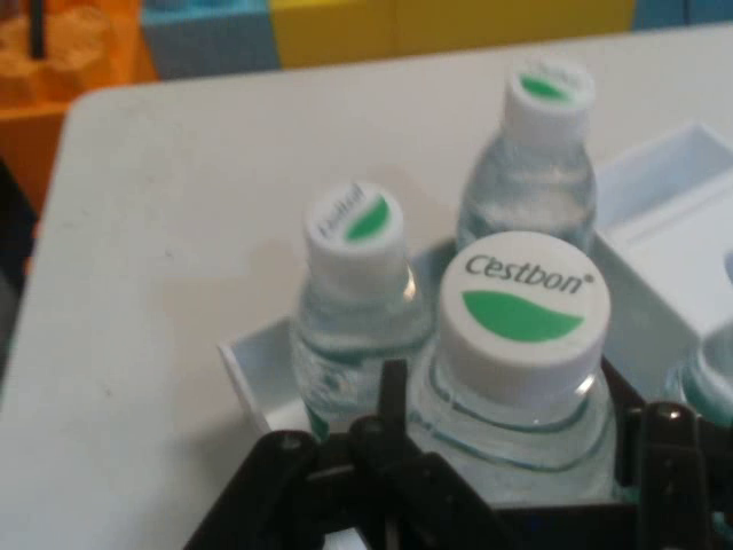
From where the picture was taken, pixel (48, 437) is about 431 millimetres away.
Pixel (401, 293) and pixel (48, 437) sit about 291 millimetres from each other.
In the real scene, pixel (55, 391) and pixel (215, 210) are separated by 180 millimetres, point to point.
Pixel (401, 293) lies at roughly 252 millimetres from the camera.
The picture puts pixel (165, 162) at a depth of 589 millimetres.
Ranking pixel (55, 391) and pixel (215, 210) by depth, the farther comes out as pixel (215, 210).
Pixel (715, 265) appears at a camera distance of 354 millimetres.
